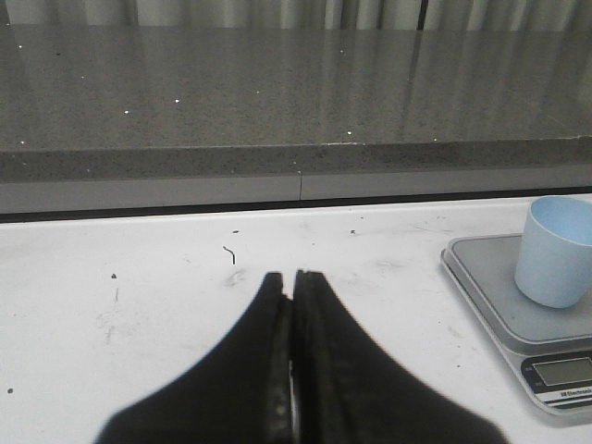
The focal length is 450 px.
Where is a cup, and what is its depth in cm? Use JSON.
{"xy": [553, 268], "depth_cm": 39.0}
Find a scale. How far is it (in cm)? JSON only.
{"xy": [543, 341], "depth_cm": 38.7}
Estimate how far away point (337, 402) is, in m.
0.07
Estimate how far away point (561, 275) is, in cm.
38.9
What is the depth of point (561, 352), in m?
0.39
